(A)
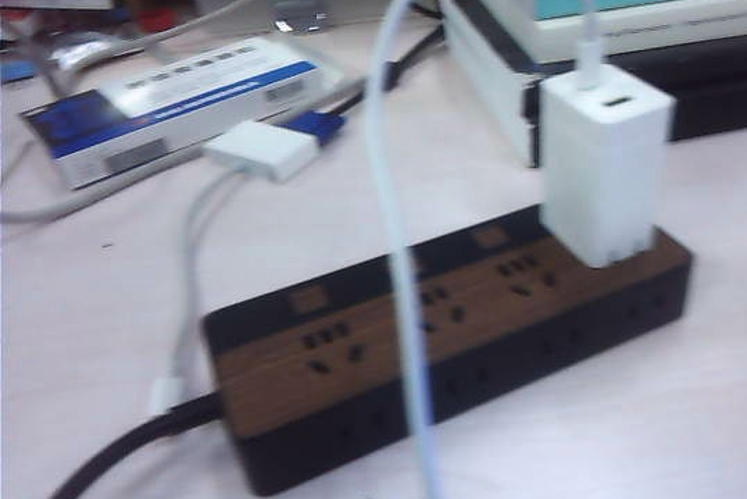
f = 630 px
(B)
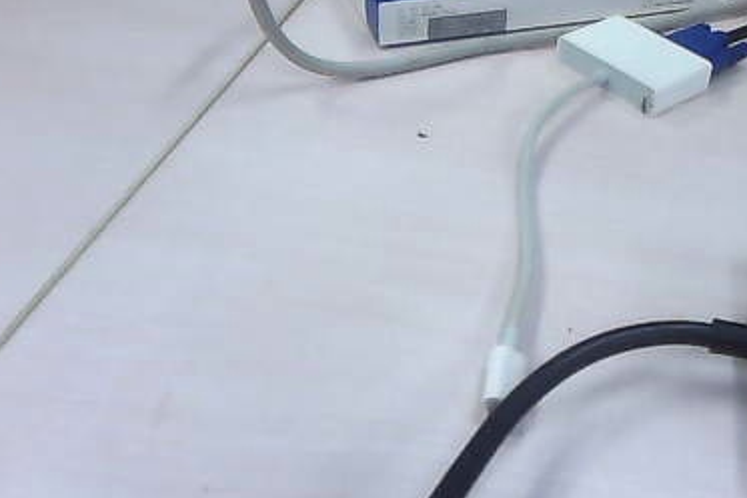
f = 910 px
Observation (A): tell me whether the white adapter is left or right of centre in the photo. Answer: right
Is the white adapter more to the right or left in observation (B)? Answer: right
